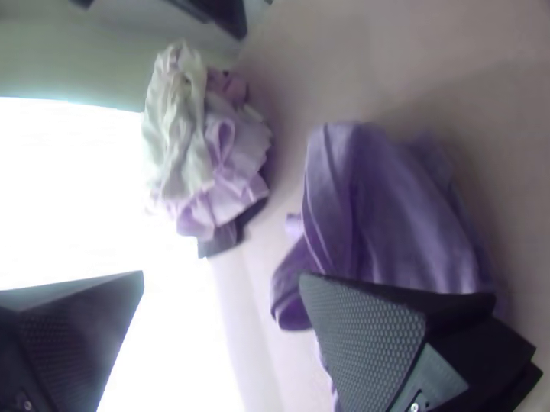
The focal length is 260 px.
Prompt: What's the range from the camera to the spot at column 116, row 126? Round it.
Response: roughly 74 cm

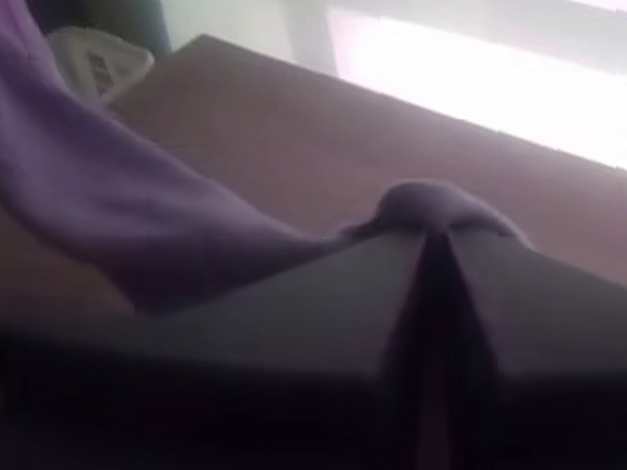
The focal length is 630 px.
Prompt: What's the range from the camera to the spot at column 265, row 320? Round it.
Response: roughly 6 cm

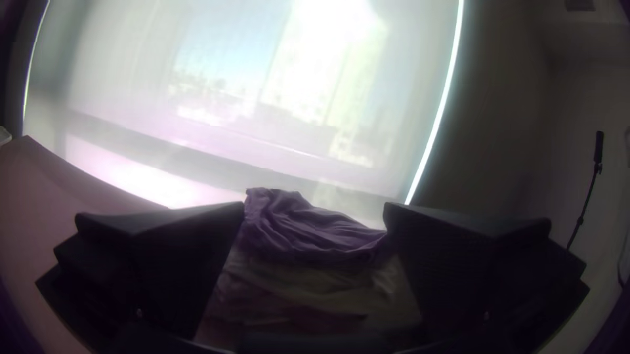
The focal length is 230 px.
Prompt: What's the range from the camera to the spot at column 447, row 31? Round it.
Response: roughly 64 cm

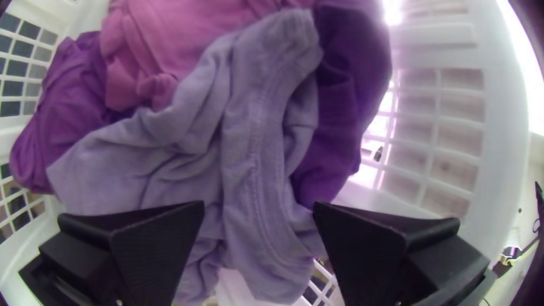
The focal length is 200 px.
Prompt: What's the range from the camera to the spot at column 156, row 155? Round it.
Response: roughly 8 cm

